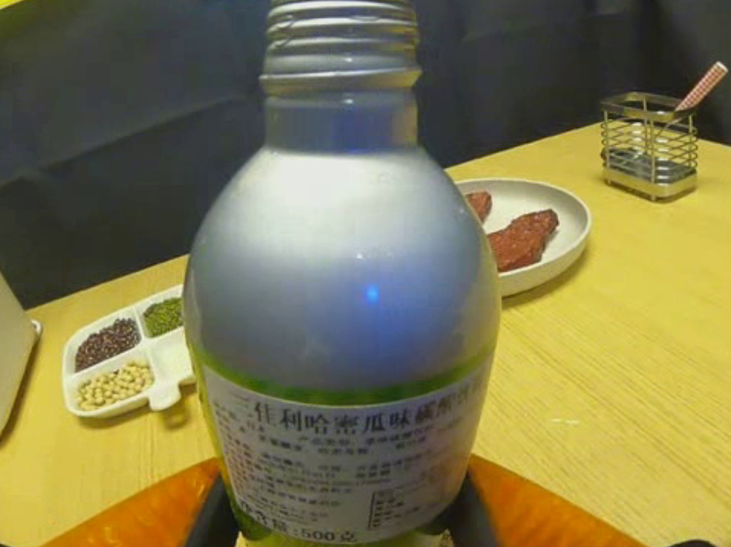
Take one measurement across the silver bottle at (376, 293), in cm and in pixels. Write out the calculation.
True span ≈ 5.7 cm
Opposite edges: (189, 333), (494, 269)
Apparent span = √((494 − 189)² + (333 − 269)²) = 312 px
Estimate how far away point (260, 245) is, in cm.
8.0
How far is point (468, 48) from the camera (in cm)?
67.5
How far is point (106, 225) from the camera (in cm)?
57.9
